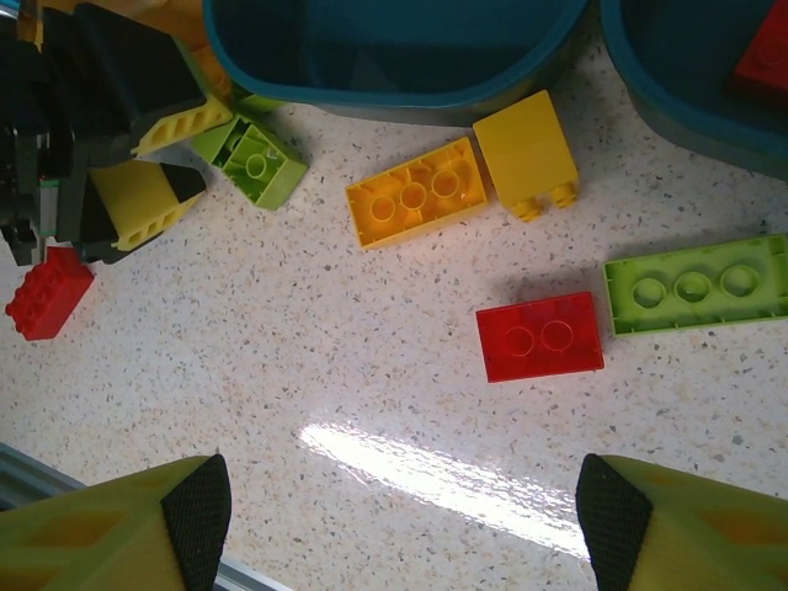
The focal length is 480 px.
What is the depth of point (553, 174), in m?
0.19
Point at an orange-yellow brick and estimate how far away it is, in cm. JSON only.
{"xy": [413, 192], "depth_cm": 22.3}
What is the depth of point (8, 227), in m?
0.22
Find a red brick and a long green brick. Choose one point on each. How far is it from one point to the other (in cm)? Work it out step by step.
Red brick: pixel (542, 336), depth ≈ 20.1 cm
Long green brick: pixel (696, 287), depth ≈ 18.9 cm
Difference in the image plane ≈ 6.1 cm
Depth difference = 20.1 − 18.9 = 1.2 cm
Straight-line distance = √(difference in the image plane² + depth difference²) = √(6.1² + 1.2²) = 6.2 cm
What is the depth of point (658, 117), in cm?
15.3
